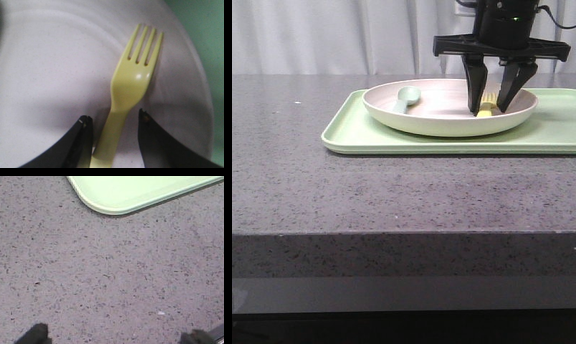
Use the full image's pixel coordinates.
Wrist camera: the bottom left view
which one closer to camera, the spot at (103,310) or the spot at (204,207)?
The spot at (103,310).
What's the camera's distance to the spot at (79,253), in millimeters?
Roughly 323 mm.
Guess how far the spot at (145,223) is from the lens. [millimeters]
Roughly 349 mm.
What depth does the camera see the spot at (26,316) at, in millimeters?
Roughly 288 mm.
